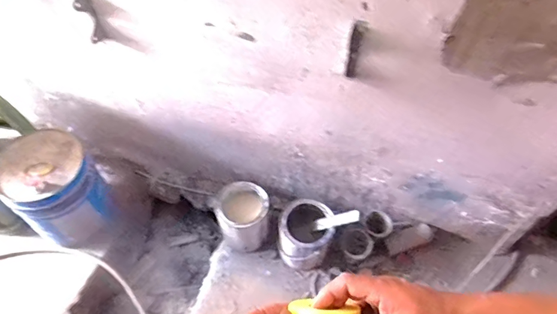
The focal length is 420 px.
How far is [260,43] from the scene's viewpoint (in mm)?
986

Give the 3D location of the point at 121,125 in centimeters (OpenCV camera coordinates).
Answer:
(-54.1, -10.8, 145.4)

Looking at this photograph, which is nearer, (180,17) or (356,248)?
(180,17)

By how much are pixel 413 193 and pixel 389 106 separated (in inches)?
15.48

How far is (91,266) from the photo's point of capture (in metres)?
1.43

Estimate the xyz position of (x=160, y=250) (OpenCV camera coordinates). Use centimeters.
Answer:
(-46.6, 36.7, 166.5)

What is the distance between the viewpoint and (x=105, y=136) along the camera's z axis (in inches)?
60.58

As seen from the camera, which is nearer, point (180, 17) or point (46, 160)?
point (180, 17)

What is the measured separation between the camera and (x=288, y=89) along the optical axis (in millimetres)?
1090

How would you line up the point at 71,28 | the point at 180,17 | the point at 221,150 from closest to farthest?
the point at 180,17 → the point at 71,28 → the point at 221,150

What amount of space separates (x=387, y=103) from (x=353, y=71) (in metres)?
0.13

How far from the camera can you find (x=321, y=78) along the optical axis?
3.357 ft

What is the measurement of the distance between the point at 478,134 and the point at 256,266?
79.7 cm

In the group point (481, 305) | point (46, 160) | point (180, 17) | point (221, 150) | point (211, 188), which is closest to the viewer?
point (481, 305)

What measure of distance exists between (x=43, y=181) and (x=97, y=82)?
332mm

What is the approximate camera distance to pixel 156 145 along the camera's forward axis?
1496mm

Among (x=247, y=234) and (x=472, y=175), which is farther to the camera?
(x=247, y=234)

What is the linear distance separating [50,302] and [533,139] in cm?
146.0

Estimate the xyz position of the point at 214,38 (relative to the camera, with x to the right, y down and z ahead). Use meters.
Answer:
(-0.152, -0.282, 1.009)

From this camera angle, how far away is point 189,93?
1.22 m

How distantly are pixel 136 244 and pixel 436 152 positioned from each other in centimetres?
112.3

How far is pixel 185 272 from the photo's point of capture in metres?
1.64

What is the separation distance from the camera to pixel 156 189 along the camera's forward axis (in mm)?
1590
